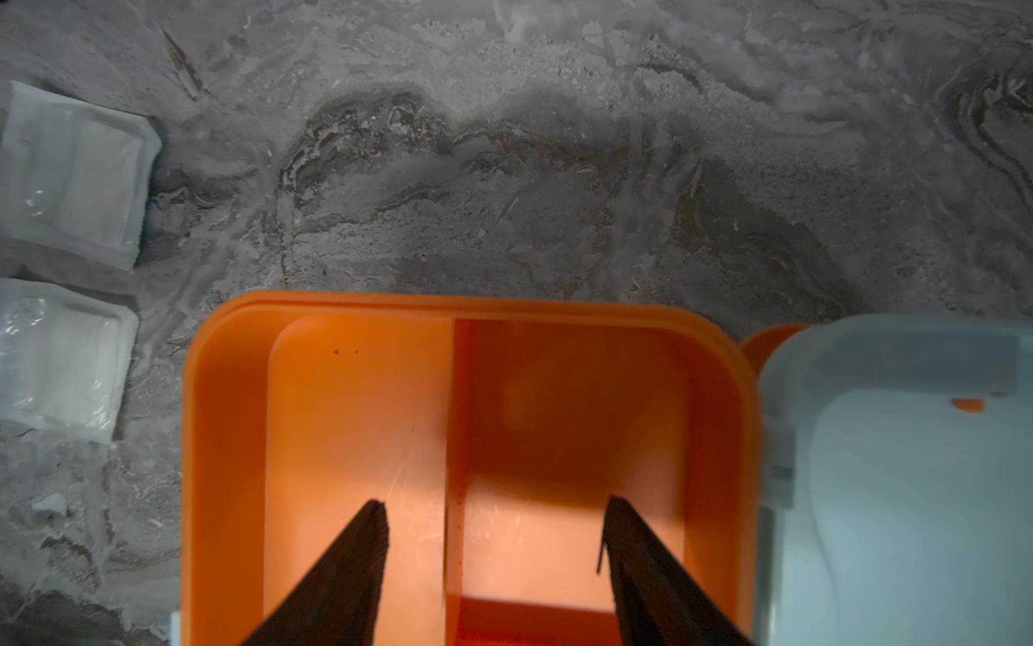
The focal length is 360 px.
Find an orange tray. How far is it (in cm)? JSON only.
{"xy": [486, 413], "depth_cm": 12.4}
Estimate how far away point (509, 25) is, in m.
0.224
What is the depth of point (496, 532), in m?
0.123
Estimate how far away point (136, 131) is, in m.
0.247
